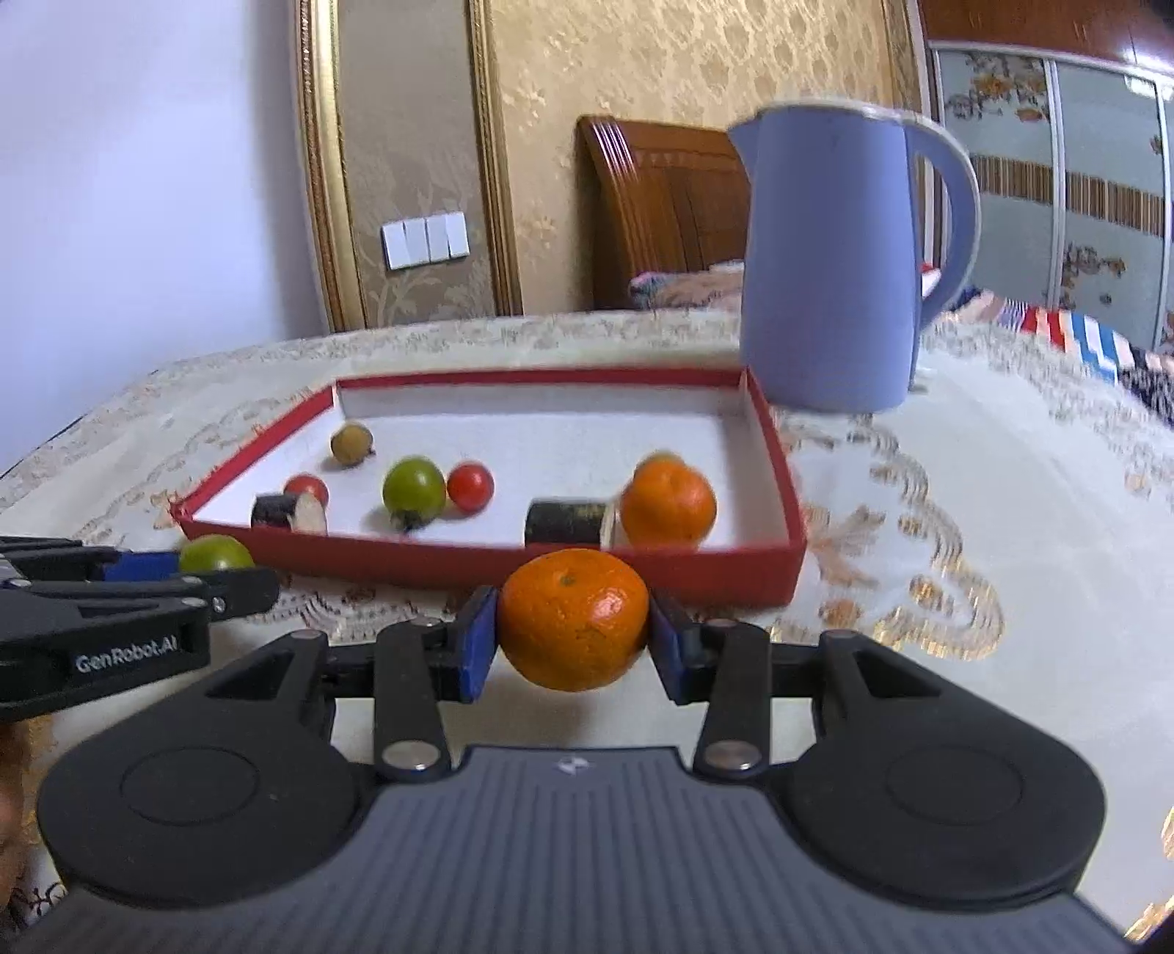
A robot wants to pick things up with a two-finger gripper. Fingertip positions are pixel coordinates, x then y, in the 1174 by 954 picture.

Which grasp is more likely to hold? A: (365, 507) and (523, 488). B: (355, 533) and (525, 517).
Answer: A

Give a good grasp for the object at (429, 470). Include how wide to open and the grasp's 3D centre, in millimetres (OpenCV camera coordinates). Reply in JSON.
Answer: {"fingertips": [[365, 519], [518, 490]], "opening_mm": 84, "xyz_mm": [-68, 21, 286]}

